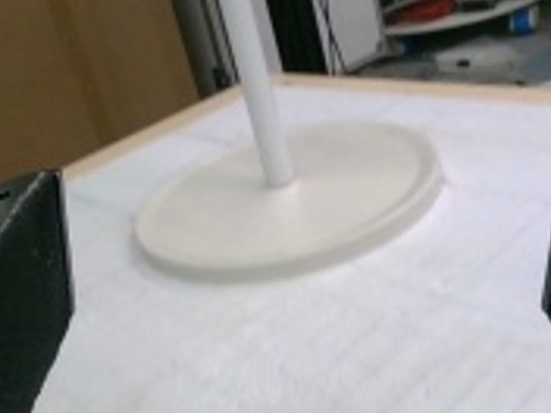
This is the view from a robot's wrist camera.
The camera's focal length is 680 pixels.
By my estimate, the spot at pixel <186, 57> is 225.6 centimetres from the camera.
Measured from the camera, the spot at pixel <123, 286> is 41.3 centimetres away.
In this photo, of the spot at pixel <396, 57> and the spot at pixel <139, 170>, the more distant one is the spot at pixel <396, 57>.
Measured from the camera, the spot at pixel <493, 114> is 51.1 centimetres away.
The real-world distance between the spot at pixel <139, 170> and the spot at pixel <493, 114> is approximately 29.5 centimetres.
In this photo, of the spot at pixel <333, 280> and the spot at pixel <61, 120>, the one closer to the camera is the spot at pixel <333, 280>.
The distance from the spot at pixel <61, 120> to the spot at pixel <123, 286> is 172.7 centimetres.
